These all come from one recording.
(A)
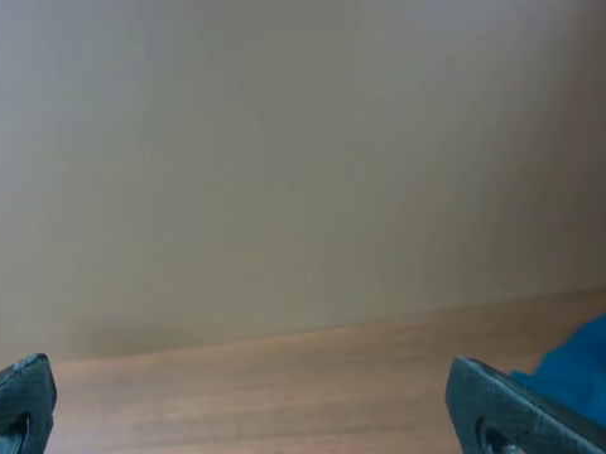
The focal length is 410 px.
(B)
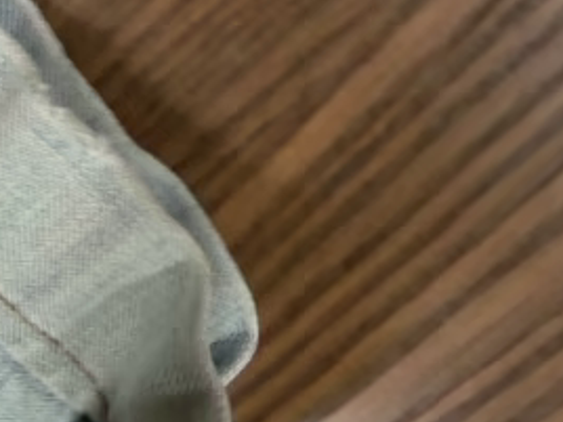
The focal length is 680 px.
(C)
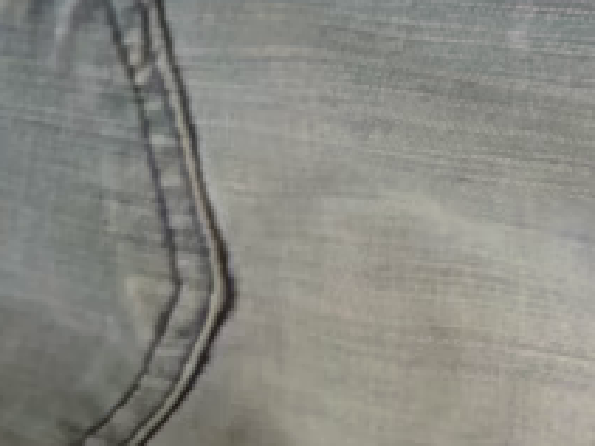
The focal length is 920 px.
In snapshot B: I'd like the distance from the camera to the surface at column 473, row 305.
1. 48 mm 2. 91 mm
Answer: 2. 91 mm
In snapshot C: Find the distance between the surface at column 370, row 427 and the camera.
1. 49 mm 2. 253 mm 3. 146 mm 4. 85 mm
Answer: 3. 146 mm
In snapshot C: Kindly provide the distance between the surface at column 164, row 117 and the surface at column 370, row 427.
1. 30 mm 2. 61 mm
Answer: 2. 61 mm
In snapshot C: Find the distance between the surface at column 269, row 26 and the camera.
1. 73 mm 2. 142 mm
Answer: 2. 142 mm
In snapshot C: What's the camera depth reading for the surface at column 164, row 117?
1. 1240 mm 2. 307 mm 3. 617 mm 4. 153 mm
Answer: 4. 153 mm
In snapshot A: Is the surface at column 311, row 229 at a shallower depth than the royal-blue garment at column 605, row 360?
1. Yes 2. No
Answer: 2. No
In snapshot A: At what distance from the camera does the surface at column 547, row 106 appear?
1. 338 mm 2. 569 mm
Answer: 2. 569 mm
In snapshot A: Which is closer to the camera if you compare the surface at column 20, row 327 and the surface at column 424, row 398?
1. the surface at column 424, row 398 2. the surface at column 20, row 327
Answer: 1. the surface at column 424, row 398
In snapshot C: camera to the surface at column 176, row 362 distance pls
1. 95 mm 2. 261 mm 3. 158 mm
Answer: 3. 158 mm
